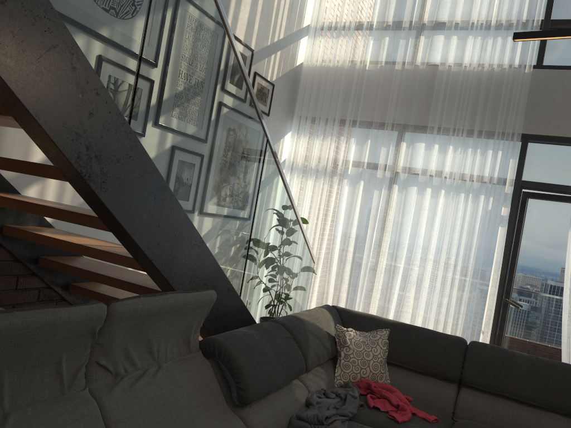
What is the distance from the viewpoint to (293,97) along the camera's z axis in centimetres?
552

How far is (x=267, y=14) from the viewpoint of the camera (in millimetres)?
4754

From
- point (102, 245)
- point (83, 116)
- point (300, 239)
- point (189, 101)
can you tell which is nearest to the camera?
point (83, 116)

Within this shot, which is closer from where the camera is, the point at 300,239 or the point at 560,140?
the point at 300,239

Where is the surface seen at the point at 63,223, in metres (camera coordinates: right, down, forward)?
(-1.35, 0.06, 3.02)

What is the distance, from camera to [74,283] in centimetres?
313

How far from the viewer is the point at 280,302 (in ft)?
10.7

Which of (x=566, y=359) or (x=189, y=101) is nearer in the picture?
(x=189, y=101)

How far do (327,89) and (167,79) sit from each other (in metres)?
3.56

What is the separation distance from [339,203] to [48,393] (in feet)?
13.3

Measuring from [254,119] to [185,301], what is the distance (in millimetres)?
1081

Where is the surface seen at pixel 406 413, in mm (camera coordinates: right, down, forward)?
(638, 1049, 2602)

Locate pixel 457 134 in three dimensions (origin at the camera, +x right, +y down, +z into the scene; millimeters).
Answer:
(1642, -764, 4720)

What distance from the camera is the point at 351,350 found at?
120 inches

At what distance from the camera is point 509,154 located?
4.63 m

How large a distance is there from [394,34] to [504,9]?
1048 millimetres

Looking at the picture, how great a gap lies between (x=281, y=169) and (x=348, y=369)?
1.28m

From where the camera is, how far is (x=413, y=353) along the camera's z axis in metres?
3.15

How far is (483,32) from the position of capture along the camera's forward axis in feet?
15.3

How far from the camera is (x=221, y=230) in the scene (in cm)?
247

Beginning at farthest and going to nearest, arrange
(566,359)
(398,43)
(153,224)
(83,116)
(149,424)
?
(398,43)
(566,359)
(153,224)
(149,424)
(83,116)

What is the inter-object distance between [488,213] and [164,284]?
3.54 meters

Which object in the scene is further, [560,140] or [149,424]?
[560,140]
